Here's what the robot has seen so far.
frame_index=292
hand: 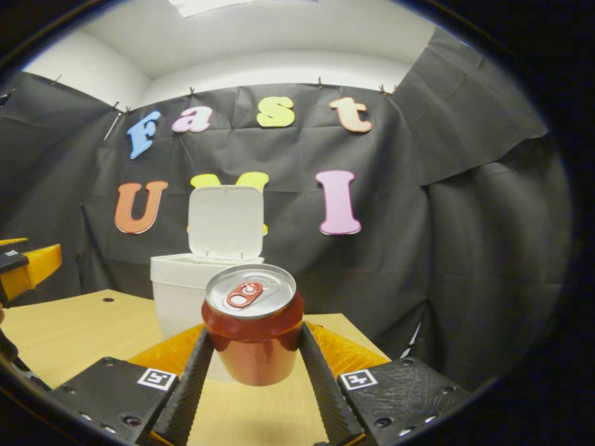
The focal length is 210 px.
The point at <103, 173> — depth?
76.1 cm.
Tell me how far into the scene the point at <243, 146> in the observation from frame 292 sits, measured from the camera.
Roughly 90.3 cm from the viewpoint.
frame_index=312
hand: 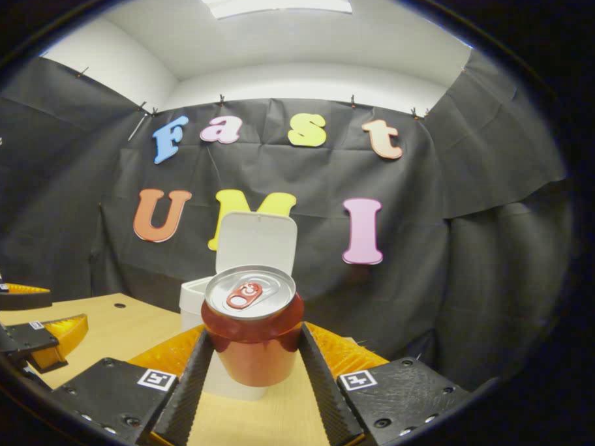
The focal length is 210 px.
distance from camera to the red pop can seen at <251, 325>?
Around 9.5 cm.
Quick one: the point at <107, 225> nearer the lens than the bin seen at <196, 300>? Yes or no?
No.
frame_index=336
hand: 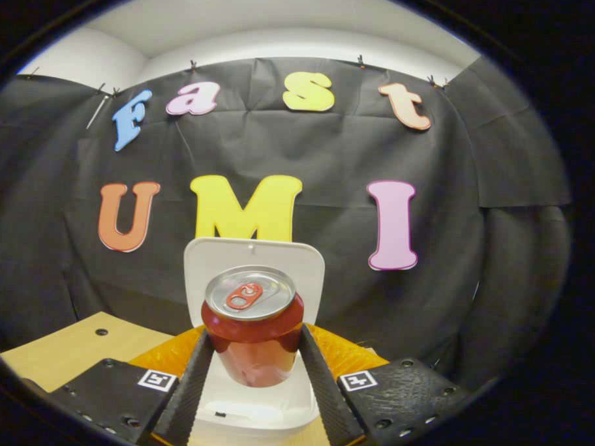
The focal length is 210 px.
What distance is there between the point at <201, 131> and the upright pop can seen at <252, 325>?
Close to 75.3 cm.
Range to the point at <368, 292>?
Its depth is about 58.8 cm.
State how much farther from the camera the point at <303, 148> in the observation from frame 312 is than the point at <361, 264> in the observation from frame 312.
The point at <303, 148> in the observation from frame 312 is 15.3 cm farther back.
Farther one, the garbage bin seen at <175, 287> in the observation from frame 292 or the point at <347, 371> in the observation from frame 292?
The garbage bin seen at <175, 287> in the observation from frame 292 is further away.
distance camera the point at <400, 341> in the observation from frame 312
It's roughly 70.8 cm from the lens.
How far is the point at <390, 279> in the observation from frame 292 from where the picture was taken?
Its depth is about 79.9 cm.
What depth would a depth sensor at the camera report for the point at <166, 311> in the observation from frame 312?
The point at <166, 311> in the observation from frame 312 sits about 72.1 cm away.
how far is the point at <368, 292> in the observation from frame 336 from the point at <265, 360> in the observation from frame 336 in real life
It's about 56.1 cm.
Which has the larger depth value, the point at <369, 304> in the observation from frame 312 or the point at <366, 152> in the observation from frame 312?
The point at <366, 152> in the observation from frame 312, I'd say.
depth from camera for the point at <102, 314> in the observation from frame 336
Somewhere near 51.9 cm.
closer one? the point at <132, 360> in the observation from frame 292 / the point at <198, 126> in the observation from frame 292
I'd say the point at <132, 360> in the observation from frame 292.
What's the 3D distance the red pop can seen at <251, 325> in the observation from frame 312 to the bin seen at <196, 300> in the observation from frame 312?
25.4 cm or so.
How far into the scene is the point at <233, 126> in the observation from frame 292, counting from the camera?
92.3 cm.
